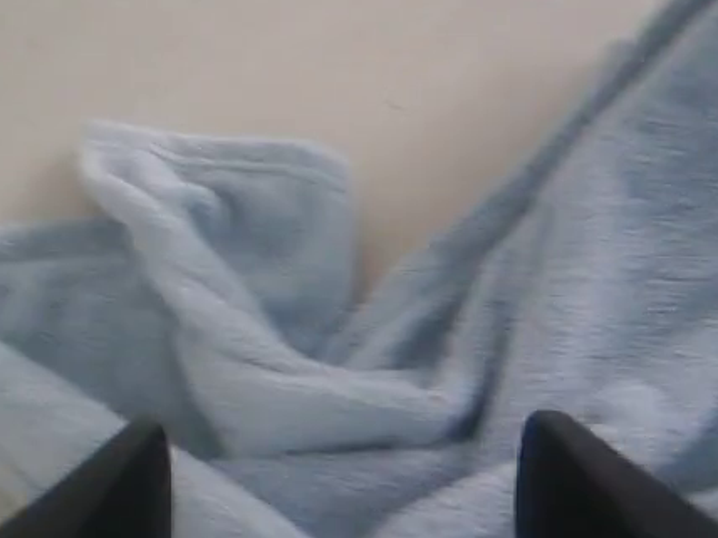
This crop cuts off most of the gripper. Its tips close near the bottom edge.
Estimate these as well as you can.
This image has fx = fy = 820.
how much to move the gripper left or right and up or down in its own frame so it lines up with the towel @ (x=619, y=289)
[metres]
right: 0.102 metres, down: 0.037 metres
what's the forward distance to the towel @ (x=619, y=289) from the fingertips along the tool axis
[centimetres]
19.4 centimetres
